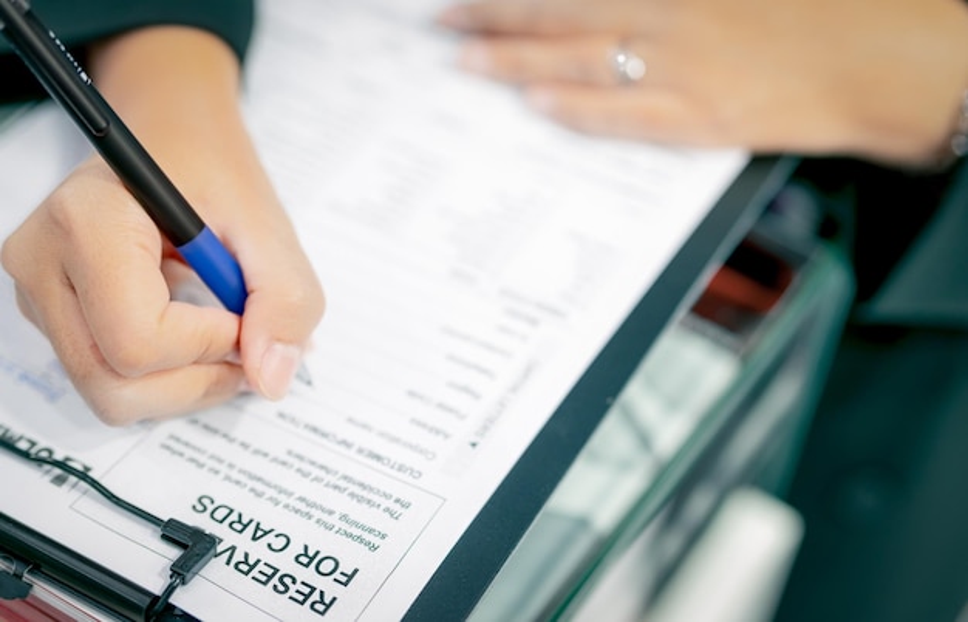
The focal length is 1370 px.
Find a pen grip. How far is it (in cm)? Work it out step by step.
Position in the image: (217, 269)
Endpoints: (195, 237), (243, 310)
Apparent size = sqrt((243 - 195)**2 + (310 - 237)**2) = 87 px
Actual size ~ 2.0 cm
Distance = focal length * actual size / apparent size = 1370 * 2.0 / 87 = 31.5 cm
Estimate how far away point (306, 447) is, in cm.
32.5
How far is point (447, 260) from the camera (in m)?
0.366
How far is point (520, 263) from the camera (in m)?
0.369
